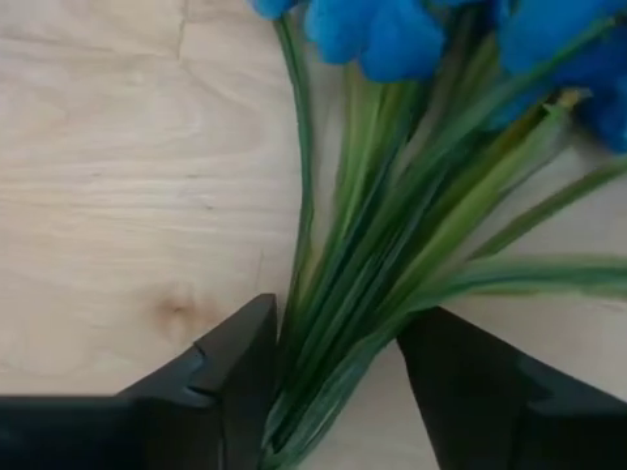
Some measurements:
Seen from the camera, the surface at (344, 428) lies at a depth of 0.104 metres.
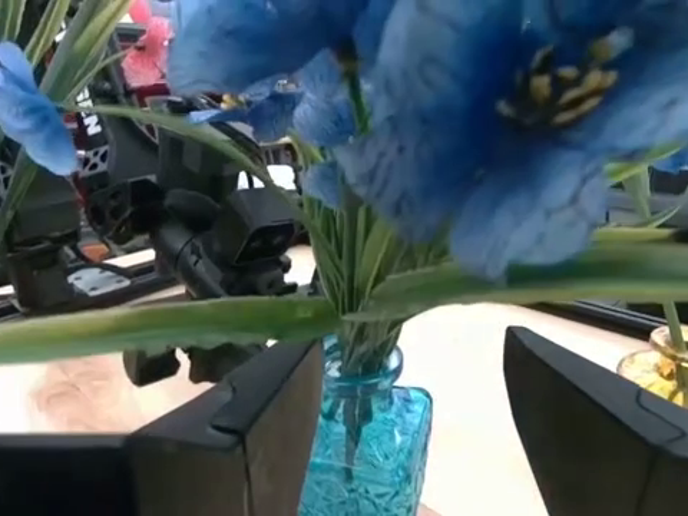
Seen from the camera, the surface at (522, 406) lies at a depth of 0.090 metres.
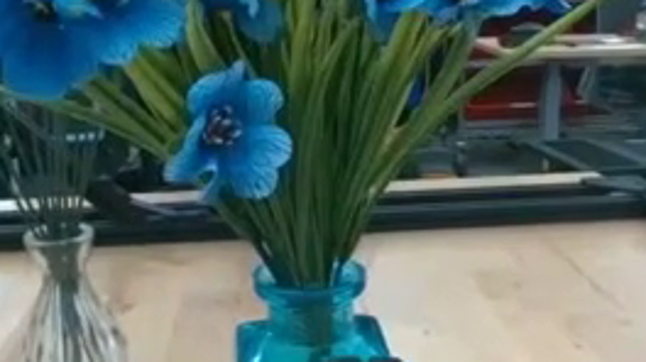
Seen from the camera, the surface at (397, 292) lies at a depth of 0.620 metres.
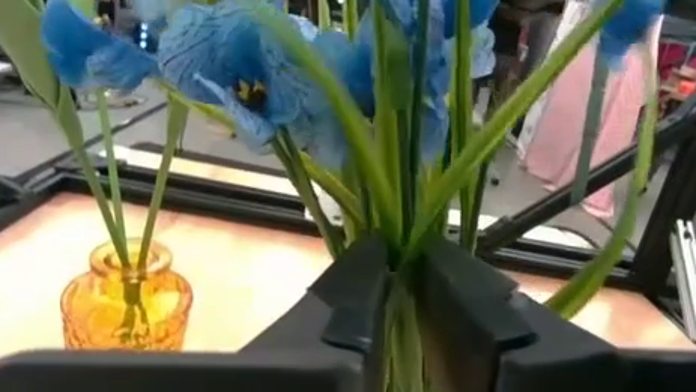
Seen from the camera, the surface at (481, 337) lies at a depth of 0.065 metres.
